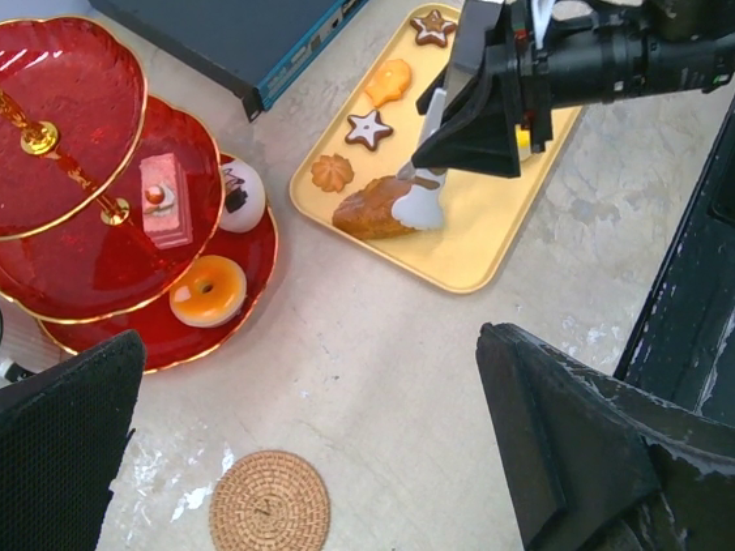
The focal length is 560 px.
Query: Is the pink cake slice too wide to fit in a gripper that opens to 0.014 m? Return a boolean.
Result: true
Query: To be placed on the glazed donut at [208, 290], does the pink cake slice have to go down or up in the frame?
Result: down
